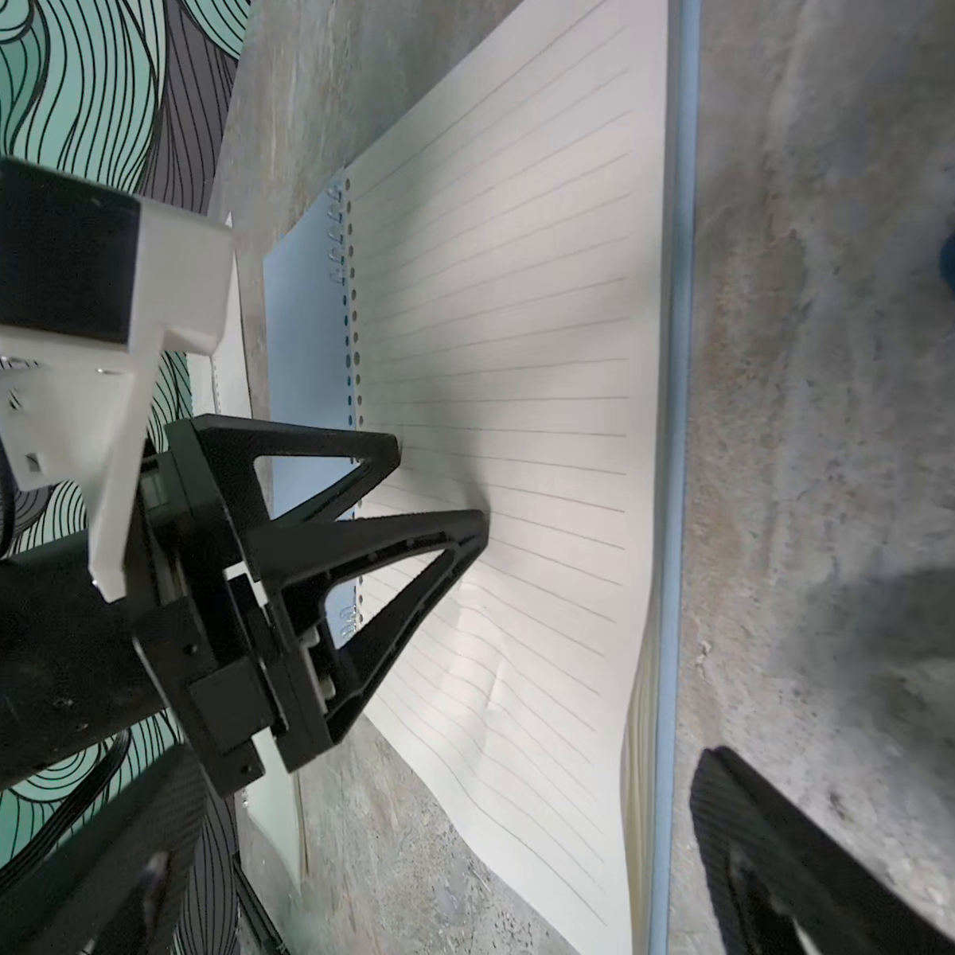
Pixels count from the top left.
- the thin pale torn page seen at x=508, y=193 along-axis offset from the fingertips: 0.123 m.
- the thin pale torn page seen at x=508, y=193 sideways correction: Right: 0.022 m.
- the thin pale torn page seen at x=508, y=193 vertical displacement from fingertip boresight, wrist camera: Up: 0.086 m.
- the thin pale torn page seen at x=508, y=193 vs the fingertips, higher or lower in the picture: Higher.
